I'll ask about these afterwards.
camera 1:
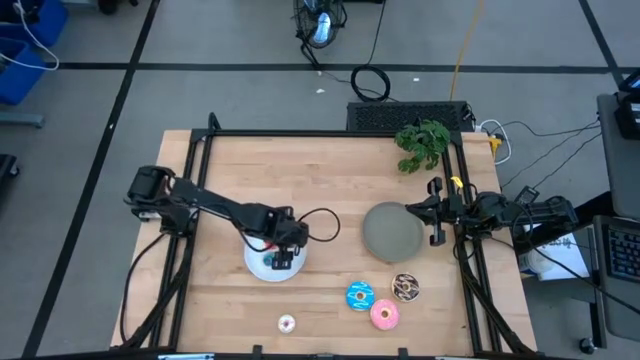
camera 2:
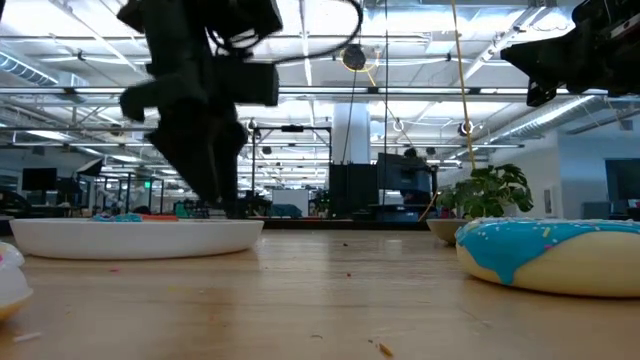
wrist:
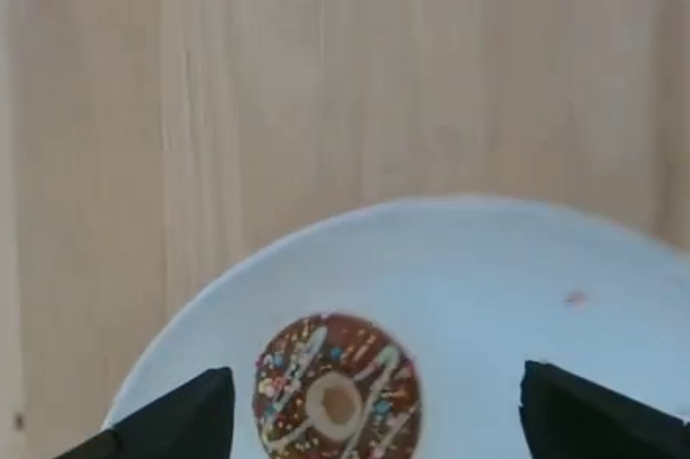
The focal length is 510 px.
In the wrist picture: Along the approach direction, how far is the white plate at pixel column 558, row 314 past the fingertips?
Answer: 4 cm
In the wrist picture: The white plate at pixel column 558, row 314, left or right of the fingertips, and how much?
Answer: 6 cm to the right
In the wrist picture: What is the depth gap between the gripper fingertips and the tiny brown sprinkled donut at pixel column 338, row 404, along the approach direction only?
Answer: 1 cm
